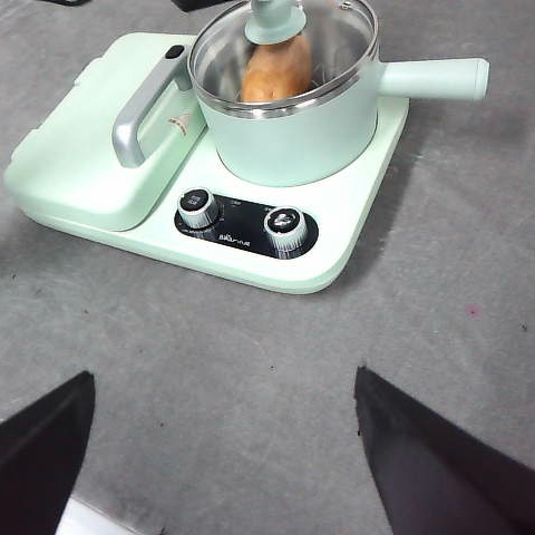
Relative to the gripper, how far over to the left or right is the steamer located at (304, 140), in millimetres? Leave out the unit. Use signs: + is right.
+64
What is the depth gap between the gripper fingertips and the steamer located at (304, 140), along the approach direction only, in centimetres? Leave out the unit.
31
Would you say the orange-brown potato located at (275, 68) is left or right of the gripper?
right
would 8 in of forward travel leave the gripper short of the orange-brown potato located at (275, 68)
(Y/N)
Y.
